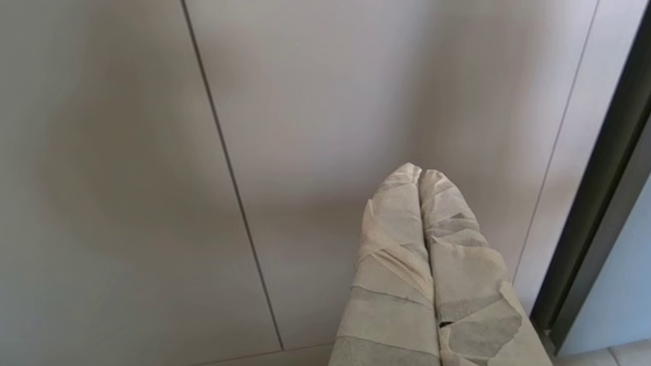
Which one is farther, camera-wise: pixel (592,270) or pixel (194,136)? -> Pixel (592,270)
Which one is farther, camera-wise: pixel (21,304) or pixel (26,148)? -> Pixel (21,304)
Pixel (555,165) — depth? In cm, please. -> 72.2 cm
